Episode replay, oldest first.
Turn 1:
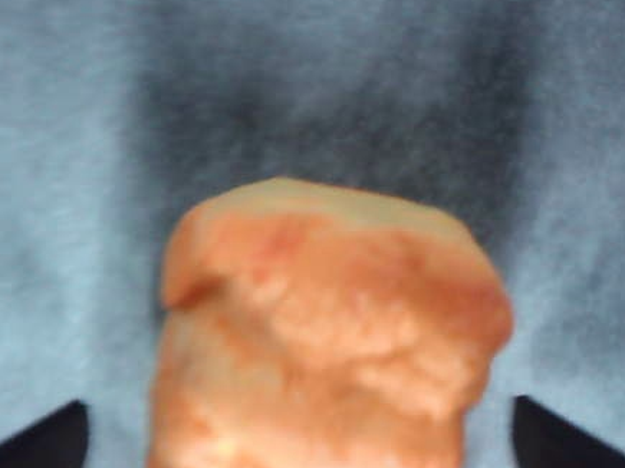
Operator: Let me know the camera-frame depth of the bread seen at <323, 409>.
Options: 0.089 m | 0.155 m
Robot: 0.089 m
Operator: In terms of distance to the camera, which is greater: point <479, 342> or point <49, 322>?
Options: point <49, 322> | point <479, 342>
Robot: point <49, 322>
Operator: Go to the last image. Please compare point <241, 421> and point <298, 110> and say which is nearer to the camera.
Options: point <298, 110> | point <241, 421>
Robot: point <241, 421>
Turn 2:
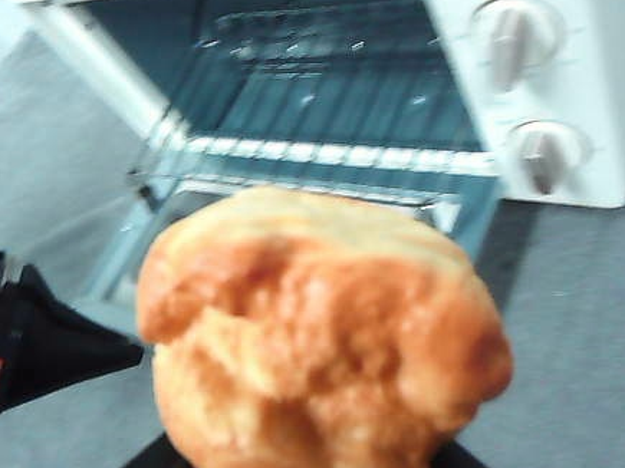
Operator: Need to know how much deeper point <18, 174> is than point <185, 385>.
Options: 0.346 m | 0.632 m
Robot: 0.632 m
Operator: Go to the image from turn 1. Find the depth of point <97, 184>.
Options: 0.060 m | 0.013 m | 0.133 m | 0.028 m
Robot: 0.133 m
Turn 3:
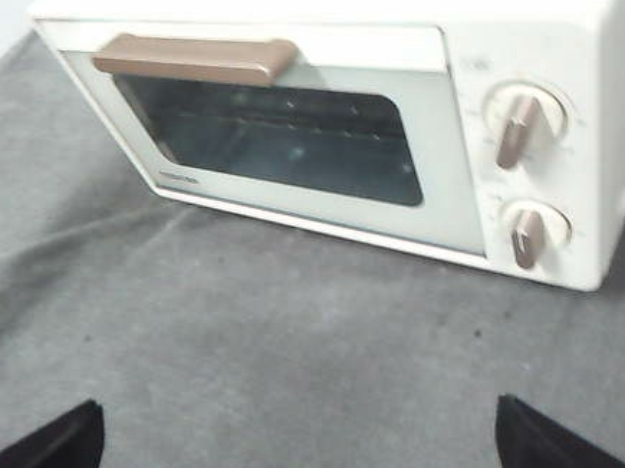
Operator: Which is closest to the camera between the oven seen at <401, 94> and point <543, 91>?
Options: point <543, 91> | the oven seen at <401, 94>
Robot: point <543, 91>
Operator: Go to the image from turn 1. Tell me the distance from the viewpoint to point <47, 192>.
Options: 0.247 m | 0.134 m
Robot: 0.134 m
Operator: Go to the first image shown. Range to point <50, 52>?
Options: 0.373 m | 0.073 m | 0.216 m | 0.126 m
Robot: 0.126 m
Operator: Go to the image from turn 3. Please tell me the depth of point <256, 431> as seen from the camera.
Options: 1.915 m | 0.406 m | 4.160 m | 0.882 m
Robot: 0.406 m
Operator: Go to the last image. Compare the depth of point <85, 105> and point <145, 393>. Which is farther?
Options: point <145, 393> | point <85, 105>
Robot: point <85, 105>
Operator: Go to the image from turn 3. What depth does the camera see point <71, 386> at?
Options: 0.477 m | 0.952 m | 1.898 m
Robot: 0.477 m
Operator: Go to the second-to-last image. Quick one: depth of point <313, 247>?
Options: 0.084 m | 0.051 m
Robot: 0.084 m
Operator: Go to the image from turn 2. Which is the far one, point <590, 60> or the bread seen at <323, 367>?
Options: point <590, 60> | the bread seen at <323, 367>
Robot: point <590, 60>
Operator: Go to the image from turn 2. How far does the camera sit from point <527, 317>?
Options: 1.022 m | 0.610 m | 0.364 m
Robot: 0.364 m
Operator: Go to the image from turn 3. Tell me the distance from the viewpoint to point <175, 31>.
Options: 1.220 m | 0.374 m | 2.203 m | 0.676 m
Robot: 0.374 m
